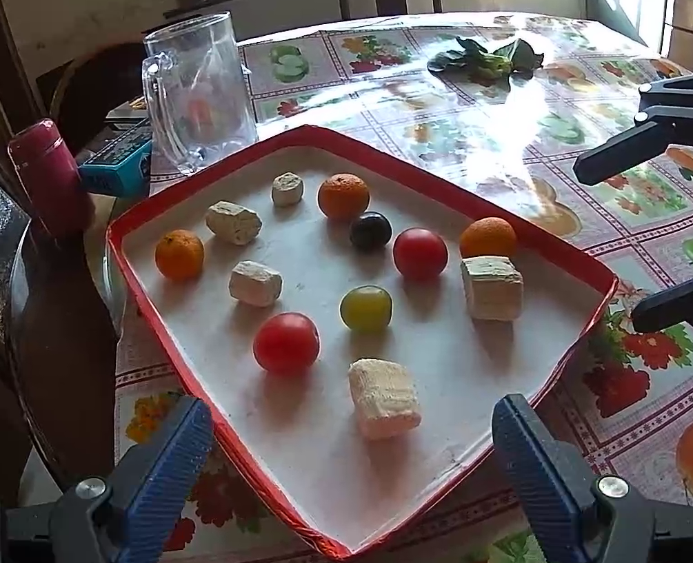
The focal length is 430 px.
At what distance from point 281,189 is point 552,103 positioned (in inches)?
14.06

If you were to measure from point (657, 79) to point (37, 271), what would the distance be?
922mm

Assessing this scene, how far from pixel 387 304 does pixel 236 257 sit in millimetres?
126

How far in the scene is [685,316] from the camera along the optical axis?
0.12 m

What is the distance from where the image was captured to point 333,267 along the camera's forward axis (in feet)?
0.91

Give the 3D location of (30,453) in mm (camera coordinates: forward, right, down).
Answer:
(940, -955, 513)

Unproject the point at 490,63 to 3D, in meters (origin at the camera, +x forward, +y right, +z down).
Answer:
(0.482, 0.188, -0.286)

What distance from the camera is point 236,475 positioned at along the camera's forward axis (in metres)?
0.19

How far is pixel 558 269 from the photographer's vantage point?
0.775ft

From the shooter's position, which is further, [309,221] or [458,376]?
[309,221]

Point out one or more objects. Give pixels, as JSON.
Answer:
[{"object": "red-rimmed white tray", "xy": [538, 386]}]

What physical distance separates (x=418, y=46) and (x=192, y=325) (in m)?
0.52

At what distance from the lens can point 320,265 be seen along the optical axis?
0.28 metres

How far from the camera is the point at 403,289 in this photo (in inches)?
10.01

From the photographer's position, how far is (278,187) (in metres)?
0.32

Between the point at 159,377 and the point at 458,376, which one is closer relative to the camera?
the point at 458,376

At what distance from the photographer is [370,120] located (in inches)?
17.21

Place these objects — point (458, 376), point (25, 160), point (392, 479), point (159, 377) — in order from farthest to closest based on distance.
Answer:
point (25, 160) > point (159, 377) > point (458, 376) > point (392, 479)
